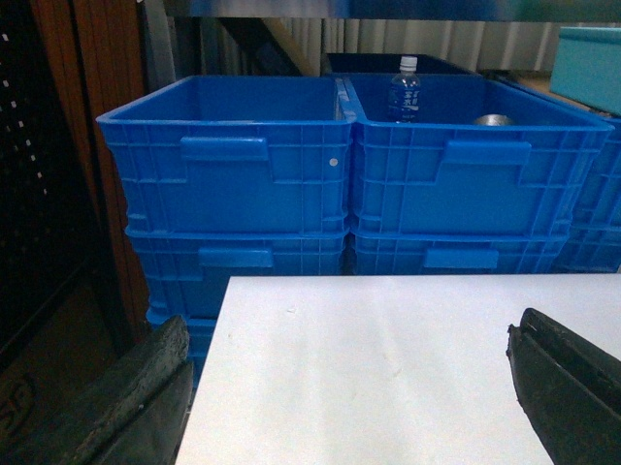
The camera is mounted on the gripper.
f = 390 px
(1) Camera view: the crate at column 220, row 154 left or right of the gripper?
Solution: Left, that's it.
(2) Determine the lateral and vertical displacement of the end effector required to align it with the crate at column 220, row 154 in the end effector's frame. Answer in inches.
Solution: Move the gripper 4.8 in to the left and 3.1 in down.
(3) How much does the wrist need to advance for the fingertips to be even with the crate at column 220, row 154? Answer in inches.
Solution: That'd be 14.9 in.
